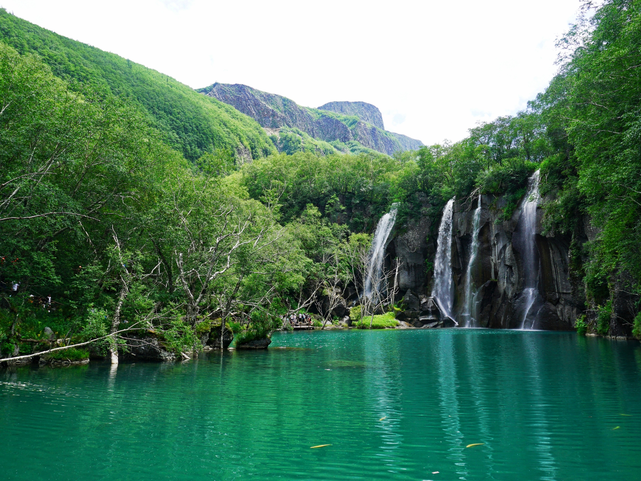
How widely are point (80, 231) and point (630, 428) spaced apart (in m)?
17.7

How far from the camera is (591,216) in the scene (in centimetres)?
2533

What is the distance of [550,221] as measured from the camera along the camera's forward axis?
30.0 m

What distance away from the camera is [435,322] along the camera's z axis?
1662 inches

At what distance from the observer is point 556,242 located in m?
32.6

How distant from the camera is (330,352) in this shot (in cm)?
2051

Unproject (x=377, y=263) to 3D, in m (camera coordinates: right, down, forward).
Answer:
(6.80, 2.77, 49.06)

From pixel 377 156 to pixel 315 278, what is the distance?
95.8 feet

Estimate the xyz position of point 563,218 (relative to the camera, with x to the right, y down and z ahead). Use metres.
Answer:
(16.74, -1.51, 28.20)

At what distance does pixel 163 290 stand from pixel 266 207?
1871cm

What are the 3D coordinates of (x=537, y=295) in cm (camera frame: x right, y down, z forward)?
(1880, 479, 3549)

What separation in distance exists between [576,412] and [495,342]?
650 inches

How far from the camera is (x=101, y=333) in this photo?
600 inches

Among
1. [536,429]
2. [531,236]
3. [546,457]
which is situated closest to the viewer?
[546,457]

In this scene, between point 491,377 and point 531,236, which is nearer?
point 491,377

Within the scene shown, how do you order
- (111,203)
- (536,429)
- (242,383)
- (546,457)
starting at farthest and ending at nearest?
(111,203) > (242,383) > (536,429) > (546,457)

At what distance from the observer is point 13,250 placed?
15023 mm

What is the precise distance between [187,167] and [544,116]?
2995cm

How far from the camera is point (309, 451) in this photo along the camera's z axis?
6.03 metres

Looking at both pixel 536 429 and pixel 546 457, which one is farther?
pixel 536 429

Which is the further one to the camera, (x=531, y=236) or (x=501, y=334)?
(x=531, y=236)

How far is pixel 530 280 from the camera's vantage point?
3596 centimetres

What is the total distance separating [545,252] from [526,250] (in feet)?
7.65
